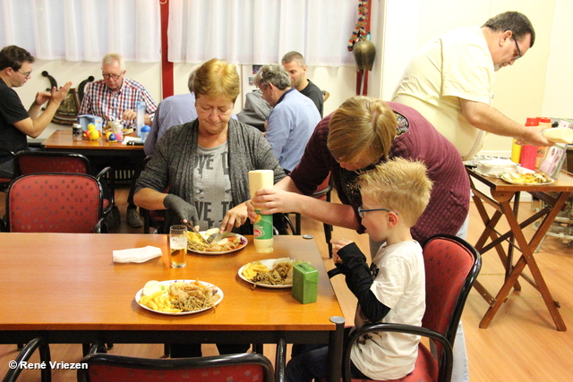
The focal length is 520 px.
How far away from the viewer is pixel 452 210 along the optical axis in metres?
1.92

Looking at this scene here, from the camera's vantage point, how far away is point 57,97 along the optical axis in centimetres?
440

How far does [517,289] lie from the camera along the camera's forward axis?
11.4 feet

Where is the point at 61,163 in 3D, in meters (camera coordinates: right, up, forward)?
(-1.44, 0.18, 3.31)

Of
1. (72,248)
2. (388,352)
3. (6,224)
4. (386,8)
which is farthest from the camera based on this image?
(386,8)

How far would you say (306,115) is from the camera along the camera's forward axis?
384 centimetres

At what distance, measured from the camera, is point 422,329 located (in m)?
1.50

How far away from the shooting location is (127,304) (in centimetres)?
147

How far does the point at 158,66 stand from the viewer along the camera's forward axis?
6027mm

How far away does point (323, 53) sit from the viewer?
20.0 feet

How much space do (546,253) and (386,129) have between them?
325 cm

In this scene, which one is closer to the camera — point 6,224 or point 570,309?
point 6,224

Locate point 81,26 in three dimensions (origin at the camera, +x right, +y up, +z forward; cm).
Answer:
(-228, 184, 577)

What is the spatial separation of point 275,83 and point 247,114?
115 centimetres

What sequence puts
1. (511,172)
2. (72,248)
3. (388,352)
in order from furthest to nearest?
1. (511,172)
2. (72,248)
3. (388,352)

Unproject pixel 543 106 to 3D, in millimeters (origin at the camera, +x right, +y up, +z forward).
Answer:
(2701, 883, 5438)

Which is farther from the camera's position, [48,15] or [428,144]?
[48,15]

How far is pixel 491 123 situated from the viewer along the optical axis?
2648mm

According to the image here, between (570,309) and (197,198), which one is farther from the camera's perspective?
(570,309)

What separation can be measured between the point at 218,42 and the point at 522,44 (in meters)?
3.85

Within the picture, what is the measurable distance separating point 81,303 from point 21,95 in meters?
5.21

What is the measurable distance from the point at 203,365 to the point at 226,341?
356mm

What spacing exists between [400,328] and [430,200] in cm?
58
